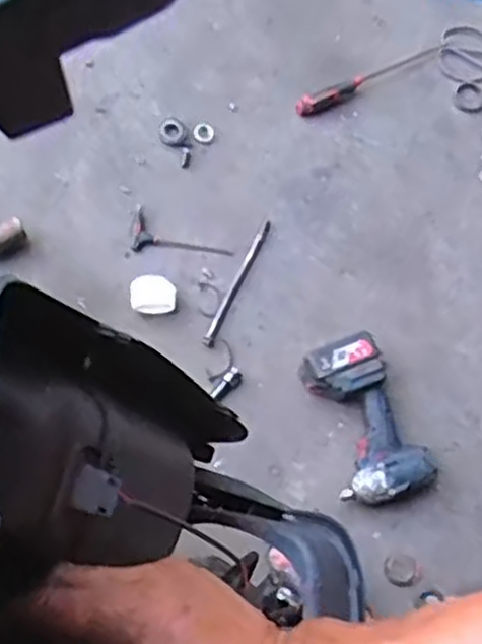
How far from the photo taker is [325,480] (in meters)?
1.184

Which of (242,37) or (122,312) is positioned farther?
(242,37)

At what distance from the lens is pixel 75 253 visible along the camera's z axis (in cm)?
124.9

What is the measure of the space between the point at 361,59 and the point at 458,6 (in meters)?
0.212

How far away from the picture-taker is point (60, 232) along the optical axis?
4.085 ft

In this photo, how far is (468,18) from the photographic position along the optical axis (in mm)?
1490

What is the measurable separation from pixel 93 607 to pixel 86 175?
1056 mm

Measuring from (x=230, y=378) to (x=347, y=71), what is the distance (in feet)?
1.989

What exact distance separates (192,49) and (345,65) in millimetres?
269

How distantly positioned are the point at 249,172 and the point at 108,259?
285 mm

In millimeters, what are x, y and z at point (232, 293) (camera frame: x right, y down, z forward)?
(-14, -45, 1260)

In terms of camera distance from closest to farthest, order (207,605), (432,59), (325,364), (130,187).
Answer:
(207,605), (325,364), (130,187), (432,59)

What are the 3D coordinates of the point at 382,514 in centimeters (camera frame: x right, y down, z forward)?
(21.1, 28.9, 117.2)

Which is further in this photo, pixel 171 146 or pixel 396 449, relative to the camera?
pixel 171 146

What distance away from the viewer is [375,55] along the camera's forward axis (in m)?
1.444

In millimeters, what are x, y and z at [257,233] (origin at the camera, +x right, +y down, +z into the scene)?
(25, -144, 1311)

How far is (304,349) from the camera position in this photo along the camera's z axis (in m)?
1.250

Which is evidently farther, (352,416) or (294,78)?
(294,78)

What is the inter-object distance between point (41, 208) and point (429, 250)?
0.636 meters

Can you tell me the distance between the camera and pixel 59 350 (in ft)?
1.120

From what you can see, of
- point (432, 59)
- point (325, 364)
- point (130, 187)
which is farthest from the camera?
point (432, 59)

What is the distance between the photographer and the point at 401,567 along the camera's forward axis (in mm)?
1165

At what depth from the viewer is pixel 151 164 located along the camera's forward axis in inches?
52.17
